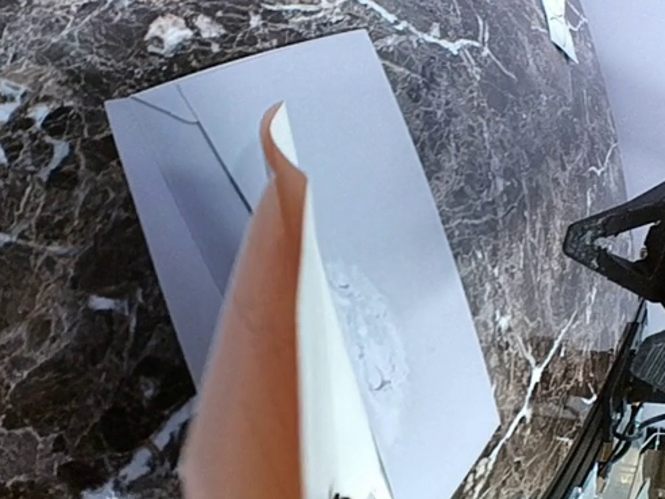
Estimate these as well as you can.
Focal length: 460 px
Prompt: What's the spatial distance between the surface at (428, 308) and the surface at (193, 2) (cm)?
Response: 15.3 cm

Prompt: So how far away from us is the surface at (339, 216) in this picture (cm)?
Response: 16.6 cm

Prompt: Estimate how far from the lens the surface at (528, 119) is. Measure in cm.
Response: 30.4 cm

